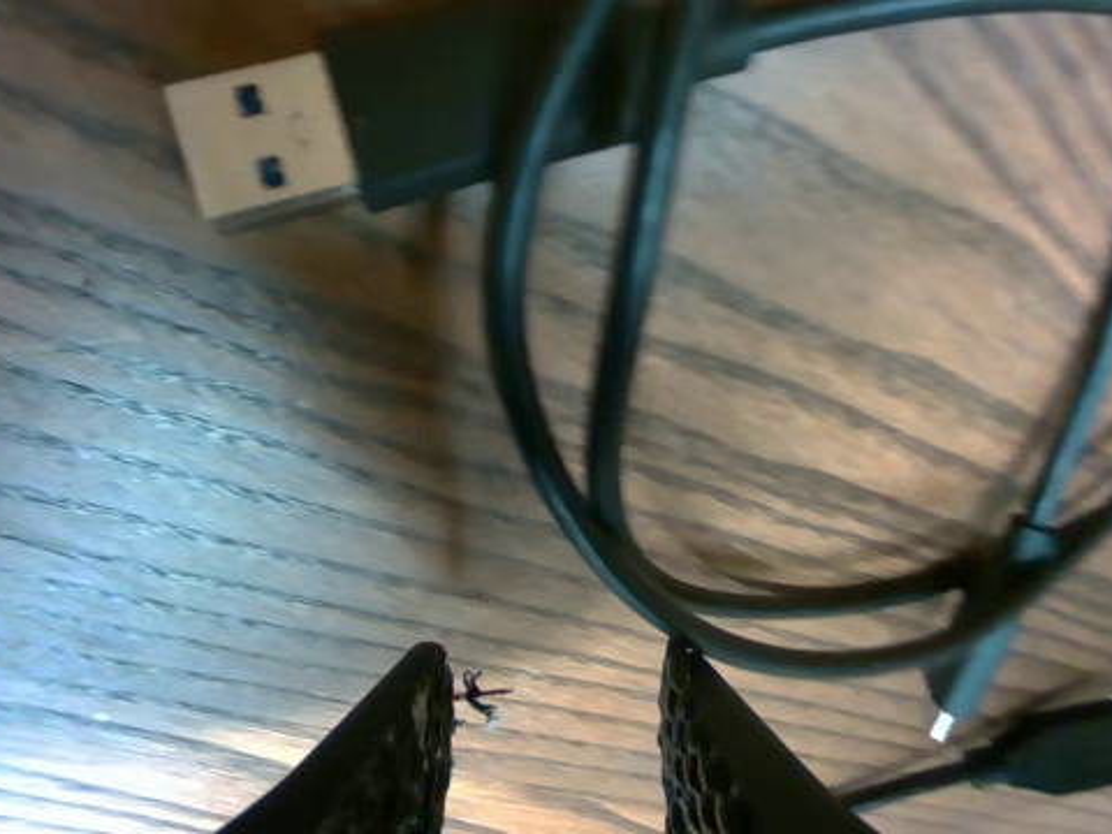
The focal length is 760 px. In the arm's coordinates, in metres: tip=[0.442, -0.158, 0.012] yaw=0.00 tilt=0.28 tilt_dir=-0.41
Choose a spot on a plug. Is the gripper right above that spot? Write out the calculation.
Plug: pixel (255, 114)
Spot straight below the gripper: (527, 588)
Gap right in the picture ≈ -0.025 m
Gap up in the picture ≈ 0.066 m
Picture right, in the arm's axes = (cos(yaw), sin(yaw)) = (cos(0.00), sin(0.00)) = (1.000, 0.000)
Picture up, in the arm's axes = (-sin(yaw), cos(yaw)) = (0.000, 1.000)
Move = gap right × picture right + gap up × picture up = -0.025 × (1.000, 0.000) + 0.066 × (0.000, 1.000) = (-0.025, 0.066) m
New position = tip + move = (0.442, -0.158) + (-0.025, 0.066) = (0.417, -0.092) m
Distance to move = √((-0.025)² + 0.066²) = 0.071 m
Lined up (within 0.02 m)? 0.071 ≥ 0.02, so no
